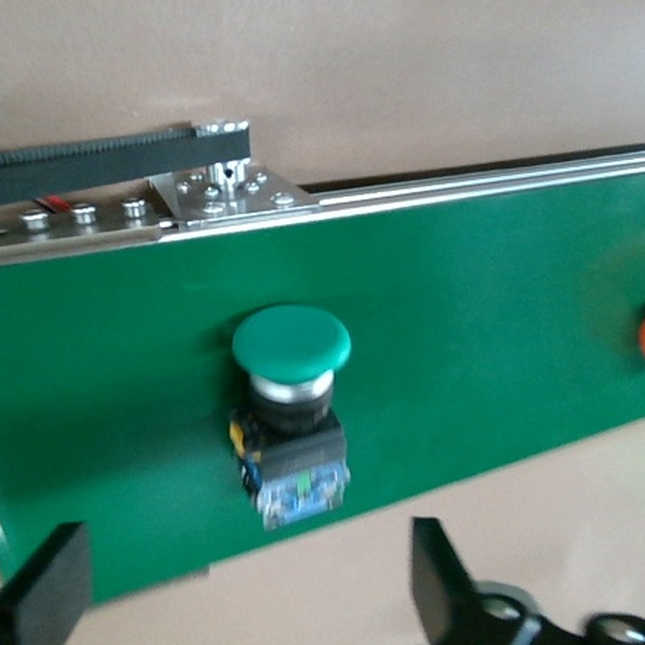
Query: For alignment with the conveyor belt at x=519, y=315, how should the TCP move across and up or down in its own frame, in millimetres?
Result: right 110 mm, up 57 mm
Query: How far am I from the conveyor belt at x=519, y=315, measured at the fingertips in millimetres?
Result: 151 mm
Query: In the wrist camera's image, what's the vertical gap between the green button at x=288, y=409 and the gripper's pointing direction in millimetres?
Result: up 28 mm
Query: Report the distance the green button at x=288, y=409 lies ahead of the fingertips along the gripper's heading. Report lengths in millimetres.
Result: 35 mm
